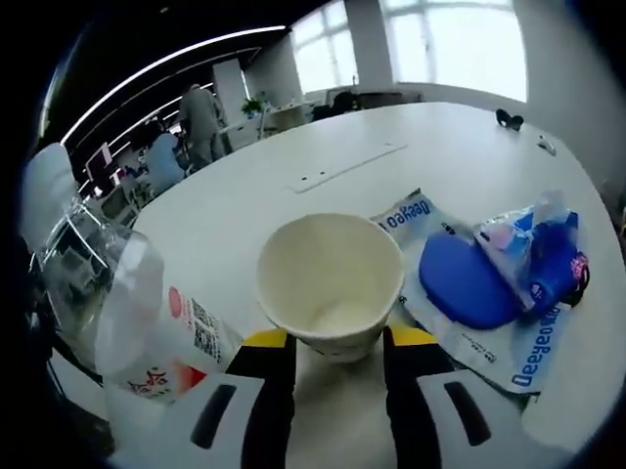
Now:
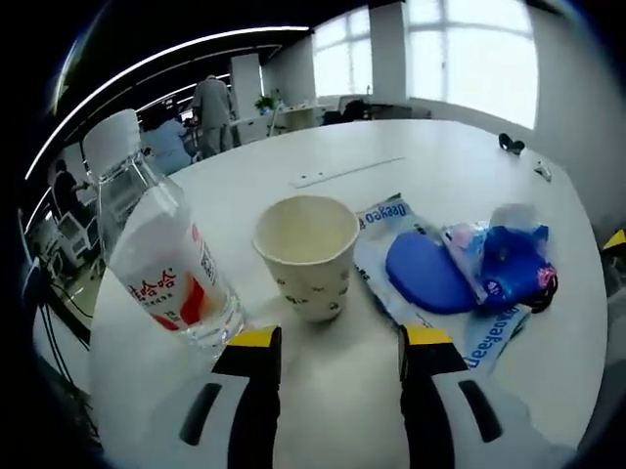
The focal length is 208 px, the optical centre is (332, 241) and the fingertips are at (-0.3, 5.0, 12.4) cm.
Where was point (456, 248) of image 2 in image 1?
[494, 250]
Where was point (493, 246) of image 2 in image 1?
[535, 245]
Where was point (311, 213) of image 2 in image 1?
[329, 233]
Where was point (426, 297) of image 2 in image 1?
[469, 311]
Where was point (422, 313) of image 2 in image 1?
[467, 332]
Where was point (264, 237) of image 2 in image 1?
[268, 281]
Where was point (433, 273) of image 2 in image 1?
[471, 280]
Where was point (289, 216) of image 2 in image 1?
[301, 240]
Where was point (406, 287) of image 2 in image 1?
[446, 303]
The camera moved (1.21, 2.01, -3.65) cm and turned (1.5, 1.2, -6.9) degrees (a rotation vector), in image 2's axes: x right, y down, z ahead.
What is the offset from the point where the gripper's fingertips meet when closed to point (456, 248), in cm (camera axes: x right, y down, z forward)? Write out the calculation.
In image 1: (494, 250)
Lens distortion: too large to triangulate
Estimated depth ≈ 17.5 cm
Right of the camera ≈ 11.9 cm
Down from the camera ≈ 0.7 cm
Offset = (right, down, depth) - fingertips = (11.9, 0.7, 17.5) - (-0.3, 5.0, 12.4) = (12.2, -4.3, 5.1) cm
Would the fingertips close on that exact spot? no
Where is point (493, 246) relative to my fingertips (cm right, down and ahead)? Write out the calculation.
In image 1: (535, 245)
Lens distortion: too large to triangulate
Estimated depth ≈ 14.2 cm
Right of the camera ≈ 14.1 cm
Down from the camera ≈ 0.5 cm
Offset = (right, down, depth) - fingertips = (14.1, 0.5, 14.2) - (-0.3, 5.0, 12.4) = (14.4, -4.5, 1.8) cm
Would the fingertips close on that exact spot? no
